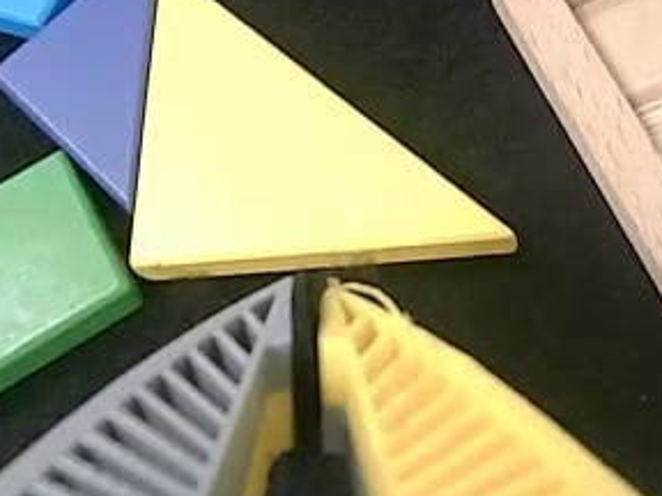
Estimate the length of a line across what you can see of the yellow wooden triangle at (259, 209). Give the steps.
True span: about 3.8 cm
Edge pixels: (209, 274), (343, 102)
Apparent span = sqrt((343 - 209)^2 + (274 - 102)^2) = 218 px
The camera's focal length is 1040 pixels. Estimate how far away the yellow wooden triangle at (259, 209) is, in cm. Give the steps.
Depth = focal length * true span / apparent span = 1040 * 3.8 / 218 = 18.1 cm
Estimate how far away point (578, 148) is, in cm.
17.8
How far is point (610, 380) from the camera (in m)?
0.16
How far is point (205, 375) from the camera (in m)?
0.11
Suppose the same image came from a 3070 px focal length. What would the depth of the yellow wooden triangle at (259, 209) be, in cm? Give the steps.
Depth = focal length * true span / apparent span = 3070 * 3.8 / 218 = 53.5 cm
